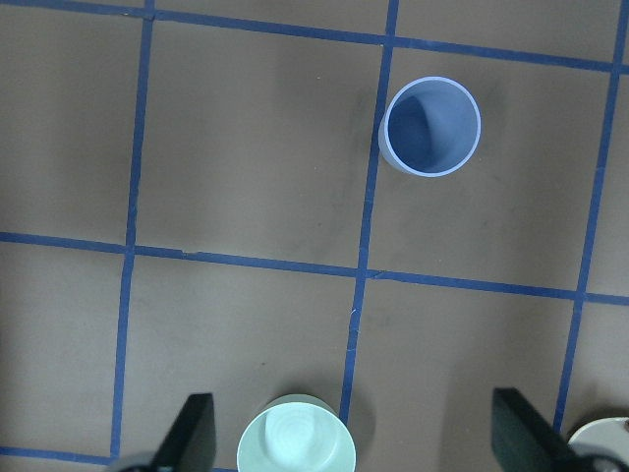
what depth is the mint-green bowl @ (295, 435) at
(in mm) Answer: 503 mm from the camera.
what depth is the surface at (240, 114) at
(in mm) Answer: 464 mm from the camera.
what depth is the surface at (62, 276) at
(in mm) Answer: 481 mm from the camera.
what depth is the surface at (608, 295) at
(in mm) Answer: 488 mm from the camera.
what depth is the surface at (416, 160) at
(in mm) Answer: 469 mm from the camera.
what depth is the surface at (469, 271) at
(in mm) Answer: 484 mm from the camera.
